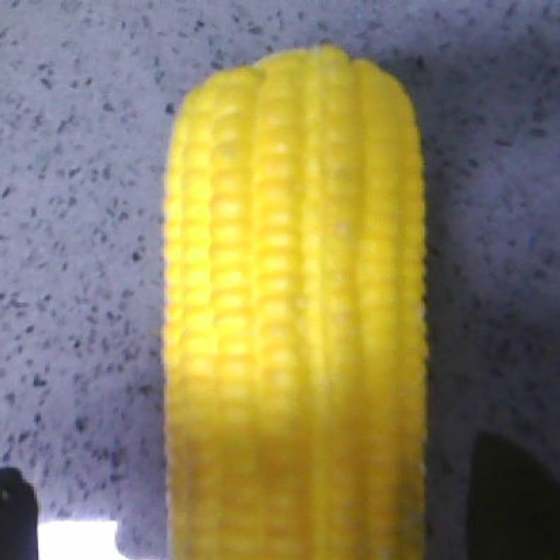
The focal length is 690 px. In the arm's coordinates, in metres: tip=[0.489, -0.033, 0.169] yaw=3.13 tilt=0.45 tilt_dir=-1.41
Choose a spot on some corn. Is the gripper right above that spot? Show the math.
Corn: at (294, 205)
Going straight down, the gripper lands at: (262, 513)
Offset right in the image ≈ 0.006 m
Offset up in the image ≈ 0.051 m
Image right, in the arm's axes = (cos(yaw), sin(yaw)) = (cos(3.13), sin(3.13)) = (-1.000, 0.012)
Image up, in the arm's axes = (-sin(yaw), cos(yaw)) = (-0.012, -1.000)
Move = offset right × image right + offset up × image up = 0.006 × (-1.000, 0.012) + 0.051 × (-0.012, -1.000) = (-0.007, -0.051) m
New position = tip + move = (0.489, -0.033) + (-0.007, -0.051) = (0.482, -0.084) m
Distance to move = √((-0.007)² + (-0.051)²) = 0.051 m
Lined up (within 0.02 m)? 0.051 ≥ 0.02, so no
